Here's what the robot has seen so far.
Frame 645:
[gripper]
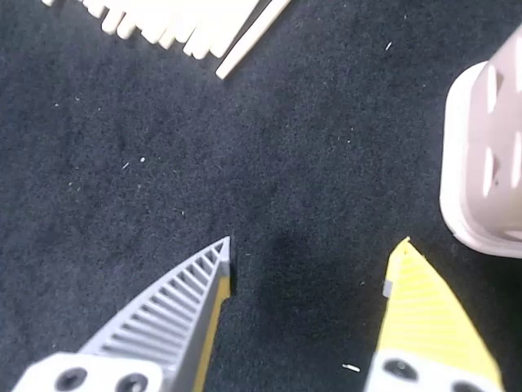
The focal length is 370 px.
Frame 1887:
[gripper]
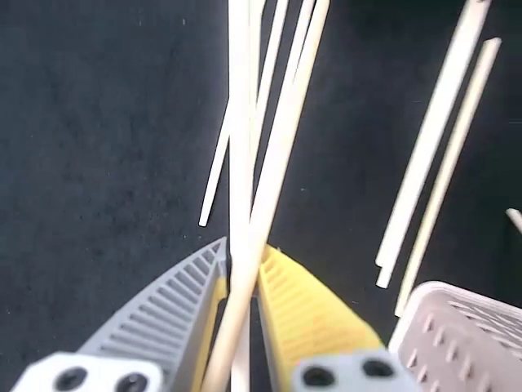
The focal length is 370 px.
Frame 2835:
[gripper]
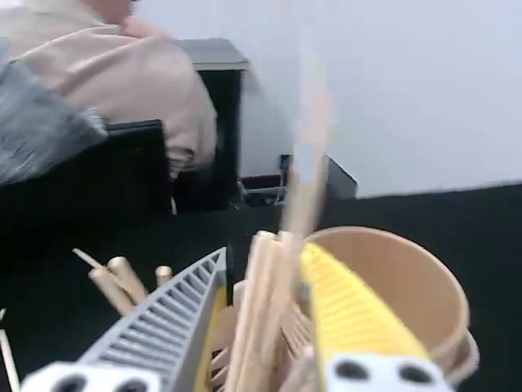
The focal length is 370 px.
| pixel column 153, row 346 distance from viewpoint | 8.5 cm |
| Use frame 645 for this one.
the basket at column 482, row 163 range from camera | 12.3 cm |
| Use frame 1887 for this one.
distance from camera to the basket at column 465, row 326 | 20.8 cm |
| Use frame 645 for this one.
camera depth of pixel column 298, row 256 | 15.3 cm |
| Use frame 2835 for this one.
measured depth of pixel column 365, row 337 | 8.8 cm |
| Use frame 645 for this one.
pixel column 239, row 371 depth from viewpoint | 14.9 cm |
